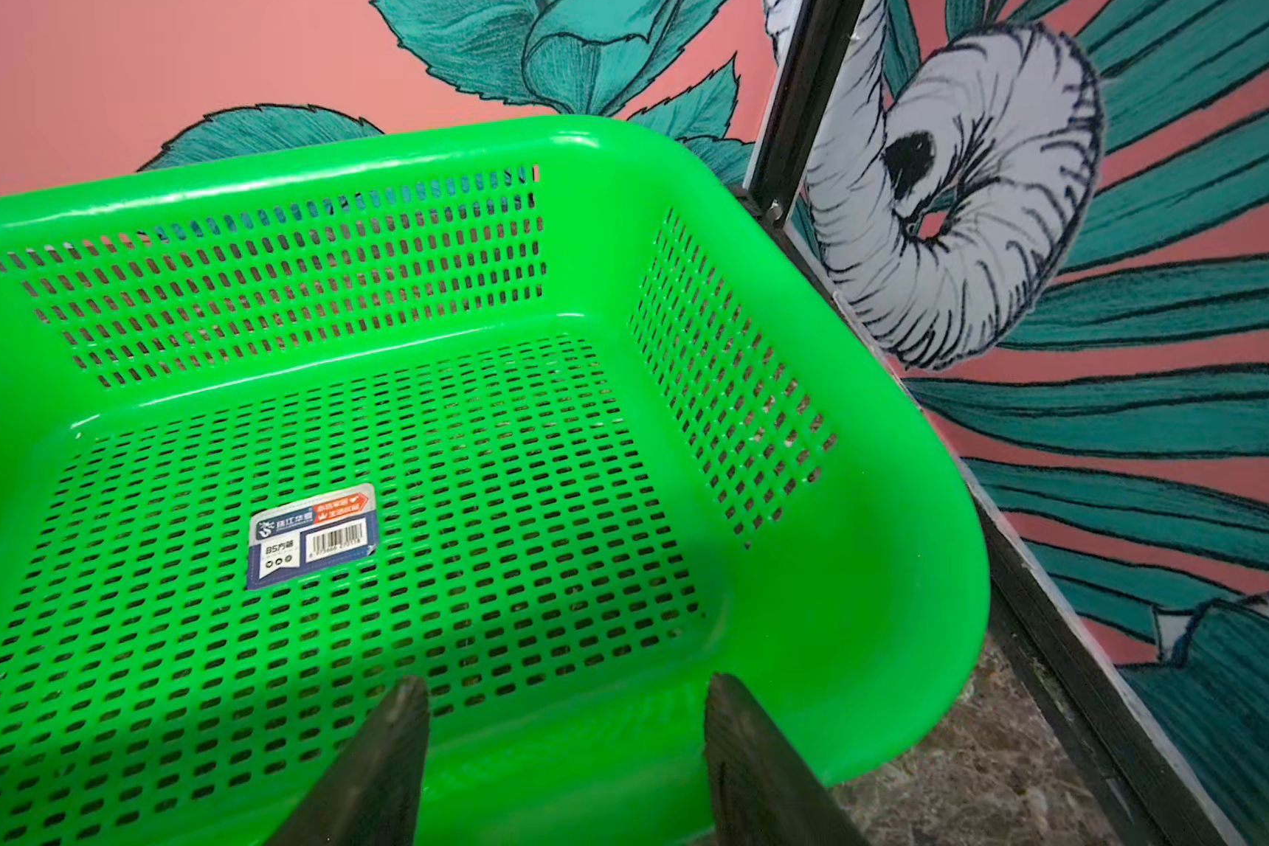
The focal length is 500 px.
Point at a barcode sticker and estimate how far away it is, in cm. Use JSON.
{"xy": [314, 534], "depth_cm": 21.5}
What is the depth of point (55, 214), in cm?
19.9
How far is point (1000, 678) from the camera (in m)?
0.195
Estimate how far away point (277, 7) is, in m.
0.311
